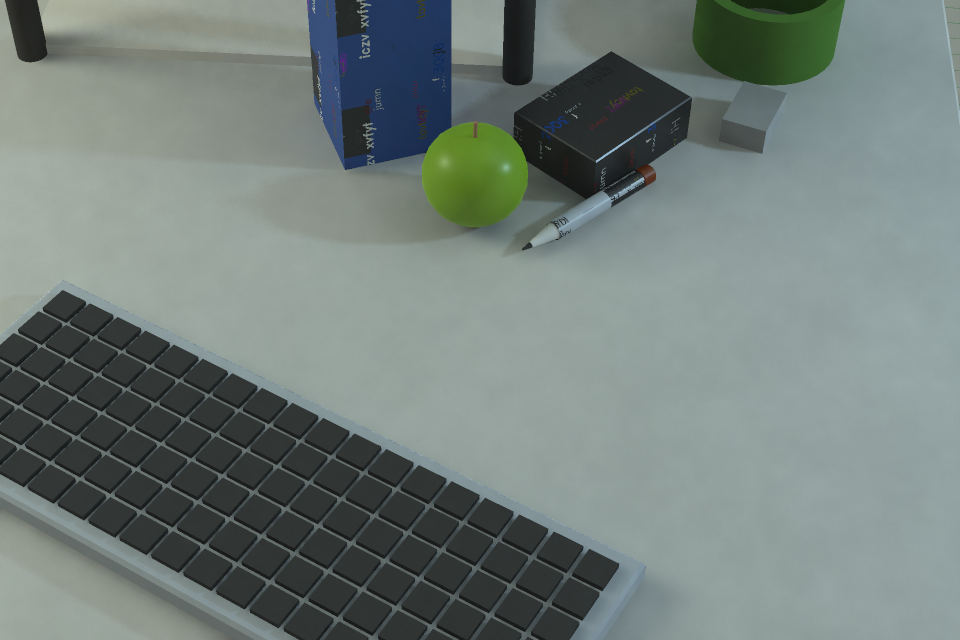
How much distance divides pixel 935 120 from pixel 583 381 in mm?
319

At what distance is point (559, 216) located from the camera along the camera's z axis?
94.2cm

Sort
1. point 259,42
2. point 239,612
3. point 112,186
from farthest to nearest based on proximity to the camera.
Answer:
1. point 259,42
2. point 112,186
3. point 239,612

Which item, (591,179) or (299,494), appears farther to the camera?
(591,179)

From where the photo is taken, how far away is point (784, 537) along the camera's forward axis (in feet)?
2.618

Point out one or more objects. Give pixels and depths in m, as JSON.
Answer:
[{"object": "box", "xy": [601, 124], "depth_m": 0.967}, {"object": "block", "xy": [752, 117], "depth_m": 0.998}]

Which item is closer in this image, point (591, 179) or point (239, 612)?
point (239, 612)

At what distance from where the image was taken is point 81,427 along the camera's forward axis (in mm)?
819

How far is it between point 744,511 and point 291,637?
0.231m

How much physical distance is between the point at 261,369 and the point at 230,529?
0.392 ft

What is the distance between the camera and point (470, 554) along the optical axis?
767 millimetres

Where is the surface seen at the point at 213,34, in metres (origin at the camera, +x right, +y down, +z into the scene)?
(-0.172, -0.185, 1.066)

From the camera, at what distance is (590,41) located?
42.47 inches

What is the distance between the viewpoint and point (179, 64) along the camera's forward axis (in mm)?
1055

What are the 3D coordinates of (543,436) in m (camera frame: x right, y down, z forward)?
(0.032, 0.059, 0.841)

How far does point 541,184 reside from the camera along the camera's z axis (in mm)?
978

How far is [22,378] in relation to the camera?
0.841 meters

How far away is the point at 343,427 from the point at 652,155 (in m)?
0.282
